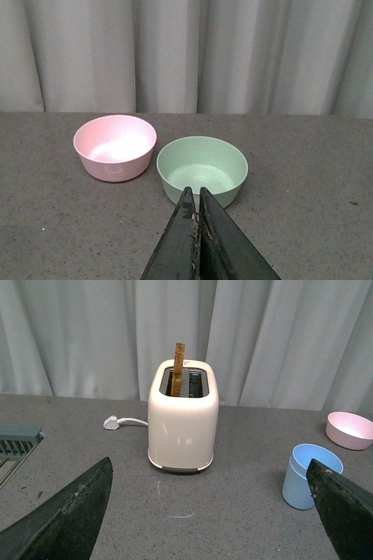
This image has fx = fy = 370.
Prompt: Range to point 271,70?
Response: approximately 27.5in

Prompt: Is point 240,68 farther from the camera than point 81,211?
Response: yes

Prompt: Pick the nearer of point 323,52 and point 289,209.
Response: point 289,209

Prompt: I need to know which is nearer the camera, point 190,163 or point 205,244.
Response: point 205,244

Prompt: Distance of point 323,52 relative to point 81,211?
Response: approximately 18.6in

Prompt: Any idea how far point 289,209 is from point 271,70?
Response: approximately 11.8in

